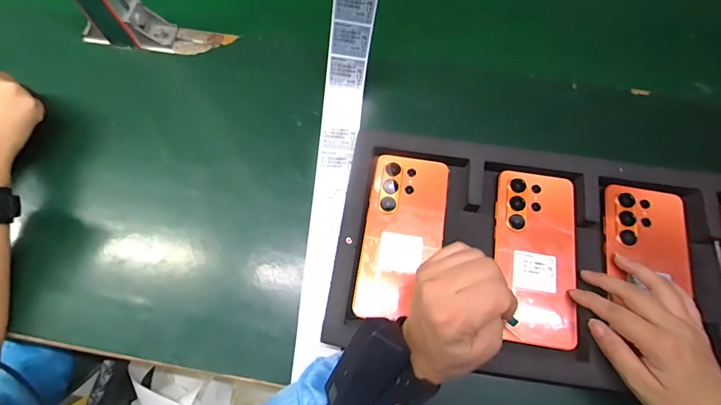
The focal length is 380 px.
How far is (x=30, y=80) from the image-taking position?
0.446m

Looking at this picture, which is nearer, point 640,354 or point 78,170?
point 640,354

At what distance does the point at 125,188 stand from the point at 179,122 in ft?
0.317

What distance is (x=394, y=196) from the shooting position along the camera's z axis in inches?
15.32

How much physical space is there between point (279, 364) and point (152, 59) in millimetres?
402

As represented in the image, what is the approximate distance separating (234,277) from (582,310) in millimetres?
335

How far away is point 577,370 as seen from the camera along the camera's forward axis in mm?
332

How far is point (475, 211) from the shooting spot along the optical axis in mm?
390

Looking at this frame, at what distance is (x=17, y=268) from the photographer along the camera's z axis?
0.385 metres

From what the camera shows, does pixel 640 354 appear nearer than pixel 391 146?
Yes

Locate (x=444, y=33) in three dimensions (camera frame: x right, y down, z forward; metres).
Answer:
(0.246, -0.500, 1.105)

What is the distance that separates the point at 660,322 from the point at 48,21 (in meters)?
0.766

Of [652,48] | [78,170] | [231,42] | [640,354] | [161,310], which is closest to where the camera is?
[640,354]

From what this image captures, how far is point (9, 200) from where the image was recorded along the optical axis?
366 millimetres

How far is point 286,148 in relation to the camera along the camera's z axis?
0.431m

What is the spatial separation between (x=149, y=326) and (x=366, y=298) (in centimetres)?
21.3

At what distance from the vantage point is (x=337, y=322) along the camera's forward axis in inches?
13.47

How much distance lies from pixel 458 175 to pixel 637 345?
0.696 ft

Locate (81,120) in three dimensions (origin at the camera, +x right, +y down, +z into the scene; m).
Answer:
(-0.329, -0.097, 0.442)

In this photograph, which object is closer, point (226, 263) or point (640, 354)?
point (640, 354)

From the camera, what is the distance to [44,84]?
0.447 meters

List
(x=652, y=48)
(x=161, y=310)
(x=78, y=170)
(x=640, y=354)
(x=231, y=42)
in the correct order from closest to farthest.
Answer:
(x=640, y=354) < (x=161, y=310) < (x=78, y=170) < (x=231, y=42) < (x=652, y=48)

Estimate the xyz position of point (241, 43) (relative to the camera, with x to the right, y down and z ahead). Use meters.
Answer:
(-0.154, -0.207, 0.486)
